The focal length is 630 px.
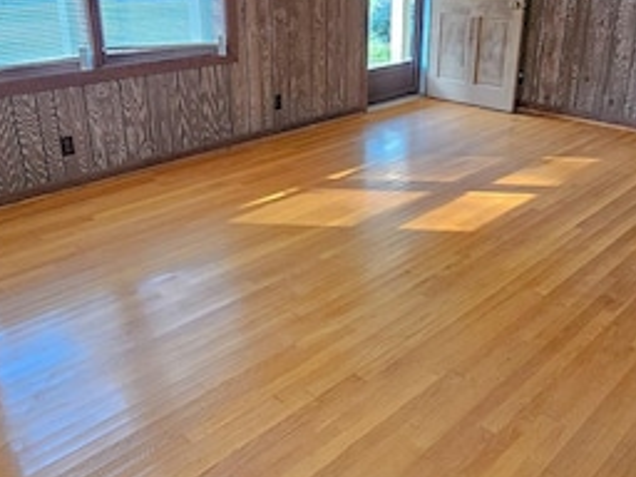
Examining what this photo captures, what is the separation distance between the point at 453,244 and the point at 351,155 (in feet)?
4.87

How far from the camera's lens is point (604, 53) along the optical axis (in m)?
5.00

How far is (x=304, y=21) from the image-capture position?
4.70 metres

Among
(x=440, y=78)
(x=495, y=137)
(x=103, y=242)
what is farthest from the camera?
(x=440, y=78)

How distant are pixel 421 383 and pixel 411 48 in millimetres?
4492

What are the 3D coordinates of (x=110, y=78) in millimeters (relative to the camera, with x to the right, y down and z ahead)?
(-1271, -994, 3777)

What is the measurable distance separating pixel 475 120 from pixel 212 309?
3476mm

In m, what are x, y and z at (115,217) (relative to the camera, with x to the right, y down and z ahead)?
(-1.11, -0.13, 3.44)

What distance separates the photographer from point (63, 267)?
9.63 feet

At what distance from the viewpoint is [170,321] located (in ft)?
8.29

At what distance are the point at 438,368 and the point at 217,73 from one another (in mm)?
2840

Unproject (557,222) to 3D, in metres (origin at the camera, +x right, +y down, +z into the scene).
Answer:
(1.30, -0.10, 3.40)

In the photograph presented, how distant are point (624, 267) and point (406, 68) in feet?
11.8

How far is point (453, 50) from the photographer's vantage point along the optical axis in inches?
224

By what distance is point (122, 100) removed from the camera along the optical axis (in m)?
3.88

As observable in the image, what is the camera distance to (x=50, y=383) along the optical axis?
7.17ft

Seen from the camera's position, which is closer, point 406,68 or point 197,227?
point 197,227

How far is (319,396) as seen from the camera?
2.13 m

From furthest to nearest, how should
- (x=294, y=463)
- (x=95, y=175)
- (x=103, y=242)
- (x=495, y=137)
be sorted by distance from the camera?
(x=495, y=137)
(x=95, y=175)
(x=103, y=242)
(x=294, y=463)

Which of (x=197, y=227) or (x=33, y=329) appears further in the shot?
(x=197, y=227)

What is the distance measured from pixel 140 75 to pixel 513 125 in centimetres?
301

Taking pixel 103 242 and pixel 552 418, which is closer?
pixel 552 418

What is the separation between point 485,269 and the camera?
2.92 meters
